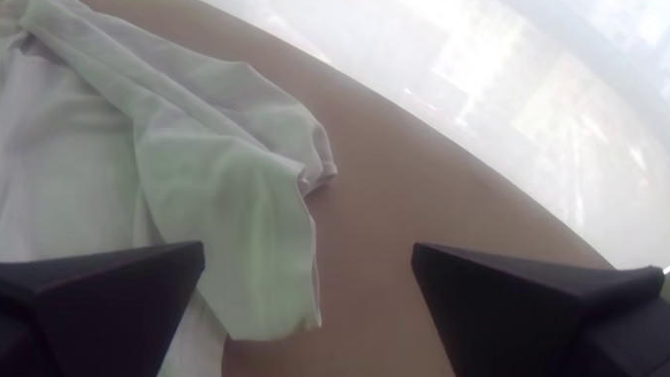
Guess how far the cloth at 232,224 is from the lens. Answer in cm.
About 21.1 cm from the camera.
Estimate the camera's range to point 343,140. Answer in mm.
Estimated at 340 mm.
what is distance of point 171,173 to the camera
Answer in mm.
That's 213 mm.
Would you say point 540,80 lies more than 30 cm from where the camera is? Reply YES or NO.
YES.
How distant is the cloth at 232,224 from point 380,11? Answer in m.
Around 0.503 m, point to point.
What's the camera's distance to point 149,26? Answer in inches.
I'd say 14.5 in.
